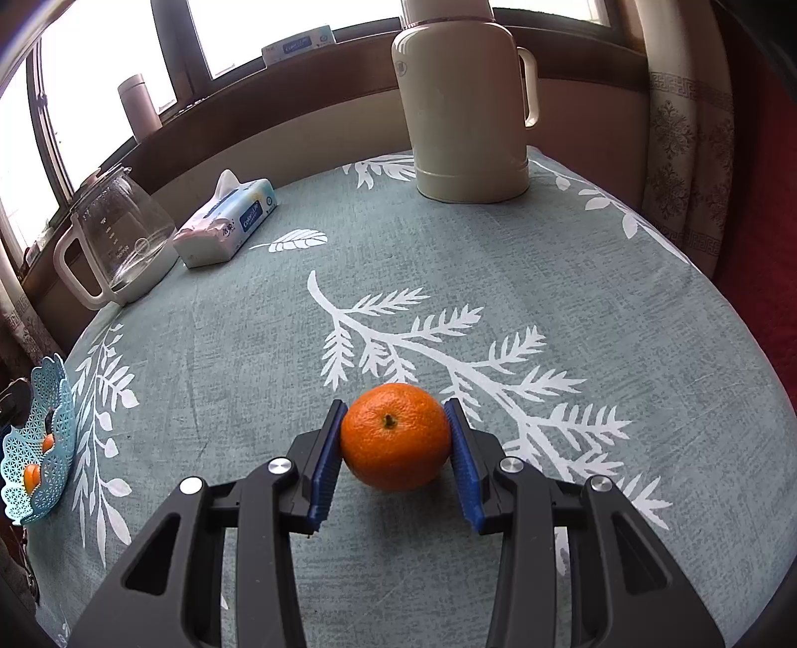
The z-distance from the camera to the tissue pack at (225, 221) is 11.4 in.
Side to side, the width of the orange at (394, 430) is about 1.4 in.
